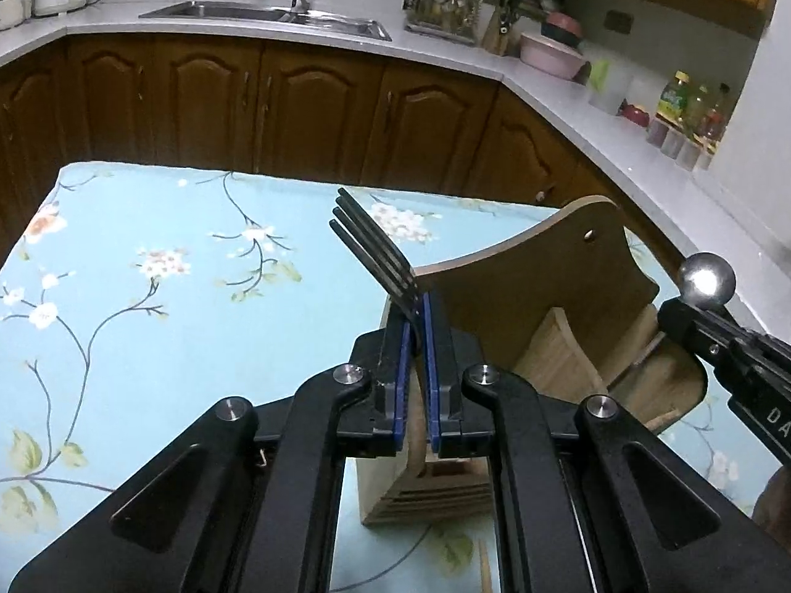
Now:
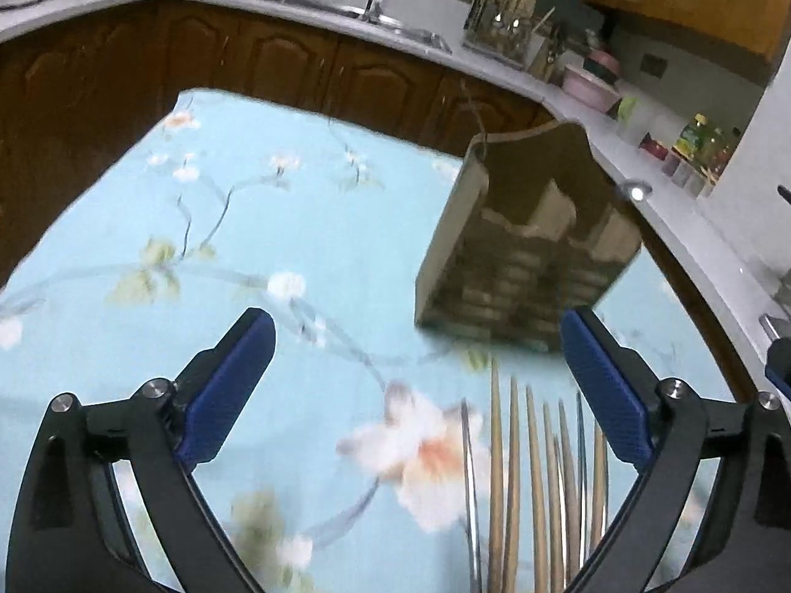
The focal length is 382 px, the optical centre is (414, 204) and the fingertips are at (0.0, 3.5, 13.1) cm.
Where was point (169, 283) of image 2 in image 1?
[45, 502]
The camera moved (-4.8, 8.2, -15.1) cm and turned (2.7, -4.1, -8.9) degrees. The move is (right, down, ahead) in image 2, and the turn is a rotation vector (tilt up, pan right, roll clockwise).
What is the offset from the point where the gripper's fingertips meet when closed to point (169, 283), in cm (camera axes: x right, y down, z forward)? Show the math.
In image 1: (45, 502)
Lens distortion: too large to triangulate
Estimated depth: about 23.8 cm
Right of the camera: about -18.3 cm
Down from the camera: about 5.9 cm
Offset = (right, down, depth) - fingertips = (-18.3, 5.9, 23.8) - (0.0, 3.5, 13.1) = (-18.3, 2.4, 10.7) cm
If I closed now, would that point be between the fingertips? no
